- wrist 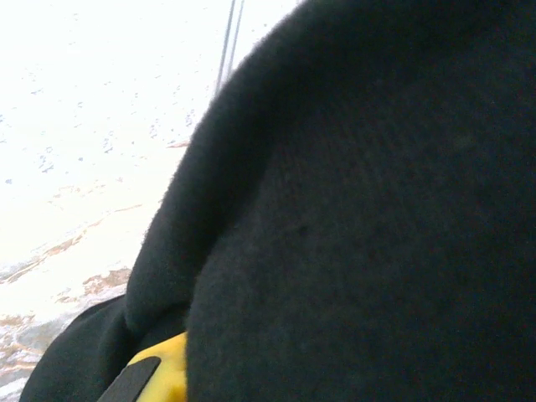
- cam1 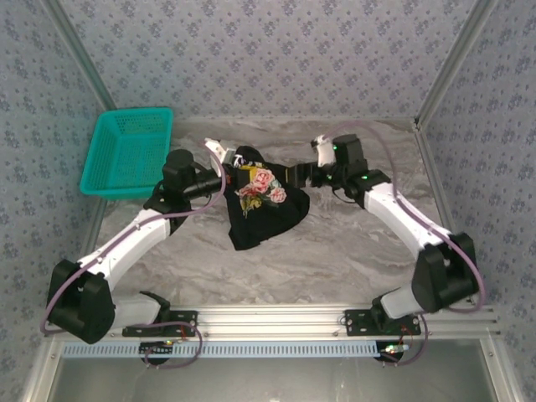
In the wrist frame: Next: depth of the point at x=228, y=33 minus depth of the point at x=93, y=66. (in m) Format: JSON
{"result_m": 0.229}
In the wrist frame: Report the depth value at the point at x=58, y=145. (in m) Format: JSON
{"result_m": 0.526}
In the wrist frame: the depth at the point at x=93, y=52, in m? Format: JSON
{"result_m": 0.505}
